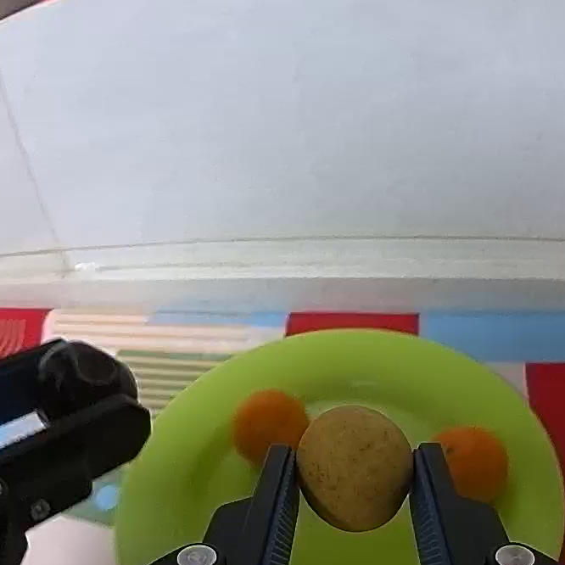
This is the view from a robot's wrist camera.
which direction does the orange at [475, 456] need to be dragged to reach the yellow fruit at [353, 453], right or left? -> left
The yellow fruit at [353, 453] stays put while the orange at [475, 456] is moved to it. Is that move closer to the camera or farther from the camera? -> closer
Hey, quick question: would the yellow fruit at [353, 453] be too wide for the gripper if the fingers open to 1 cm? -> yes
